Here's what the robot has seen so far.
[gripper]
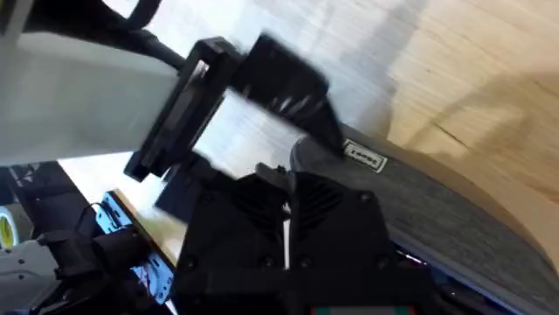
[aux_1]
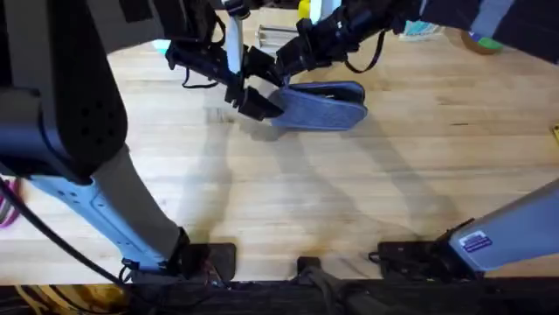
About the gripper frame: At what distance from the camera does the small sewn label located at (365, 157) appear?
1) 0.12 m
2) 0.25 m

2

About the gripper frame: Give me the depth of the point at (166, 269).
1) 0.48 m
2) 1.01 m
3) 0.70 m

1

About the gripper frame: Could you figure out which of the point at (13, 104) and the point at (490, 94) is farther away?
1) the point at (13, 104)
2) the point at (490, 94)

2

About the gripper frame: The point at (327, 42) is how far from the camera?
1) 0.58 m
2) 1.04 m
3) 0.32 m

3

